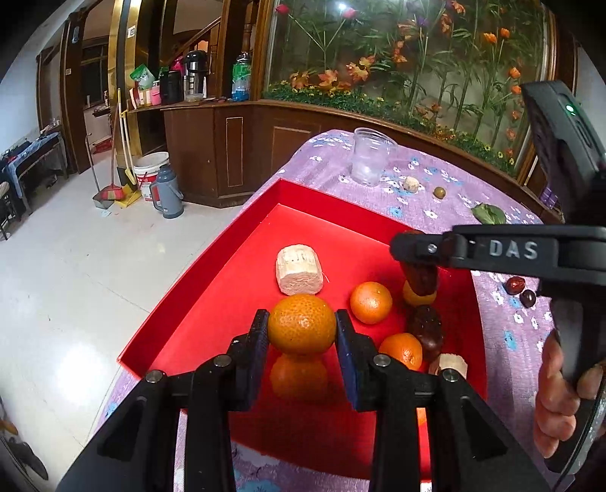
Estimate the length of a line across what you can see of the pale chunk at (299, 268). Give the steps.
True size ≈ 3.4 cm
Edge pixels: (275, 270), (321, 268)
Size in pixels = √((321 - 275)² + (270 - 268)²) = 46 px
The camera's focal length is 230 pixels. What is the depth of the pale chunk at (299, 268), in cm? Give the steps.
Distance from the camera = focal length × true size / size in pixels = 230 × 3.4 / 46 = 17.0 cm
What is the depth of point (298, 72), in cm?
104.5
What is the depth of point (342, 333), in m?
0.10
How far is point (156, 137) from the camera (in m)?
1.50
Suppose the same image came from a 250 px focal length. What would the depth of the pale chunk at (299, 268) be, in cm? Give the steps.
Distance from the camera = focal length × true size / size in pixels = 250 × 3.4 / 46 = 18.5 cm
